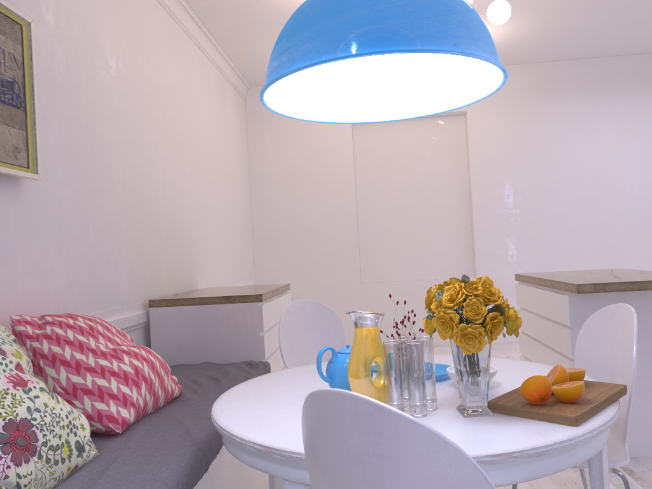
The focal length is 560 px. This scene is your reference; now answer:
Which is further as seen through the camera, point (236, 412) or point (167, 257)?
point (167, 257)

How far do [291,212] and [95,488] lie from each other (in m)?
4.84

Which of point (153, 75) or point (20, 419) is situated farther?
point (153, 75)

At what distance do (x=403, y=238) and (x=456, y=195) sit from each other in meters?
0.74

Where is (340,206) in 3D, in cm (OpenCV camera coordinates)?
(16, -41, 613)

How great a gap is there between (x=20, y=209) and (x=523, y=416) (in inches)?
75.2

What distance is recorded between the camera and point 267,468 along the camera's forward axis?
1290 mm

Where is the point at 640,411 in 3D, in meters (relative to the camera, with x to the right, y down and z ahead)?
(1.49, 0.79, 2.68)

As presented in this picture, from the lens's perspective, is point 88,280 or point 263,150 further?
point 263,150

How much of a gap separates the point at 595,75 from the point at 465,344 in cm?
557

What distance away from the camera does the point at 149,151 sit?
3.46m

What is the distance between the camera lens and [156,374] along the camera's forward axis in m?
2.11

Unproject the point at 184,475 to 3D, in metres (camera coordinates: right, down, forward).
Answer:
(-0.39, 0.64, 1.55)

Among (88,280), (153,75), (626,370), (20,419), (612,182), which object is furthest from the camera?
(612,182)

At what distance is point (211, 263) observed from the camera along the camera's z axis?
4.60m

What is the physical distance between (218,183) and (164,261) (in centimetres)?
152

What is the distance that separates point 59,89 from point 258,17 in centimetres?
233

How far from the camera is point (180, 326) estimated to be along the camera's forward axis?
319cm

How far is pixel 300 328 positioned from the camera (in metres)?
2.57

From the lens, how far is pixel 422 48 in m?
1.05

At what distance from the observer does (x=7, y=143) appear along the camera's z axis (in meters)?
2.01

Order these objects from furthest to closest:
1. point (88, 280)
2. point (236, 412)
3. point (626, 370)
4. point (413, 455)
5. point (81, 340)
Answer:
1. point (88, 280)
2. point (81, 340)
3. point (626, 370)
4. point (236, 412)
5. point (413, 455)

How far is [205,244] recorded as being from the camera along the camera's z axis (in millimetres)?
4494
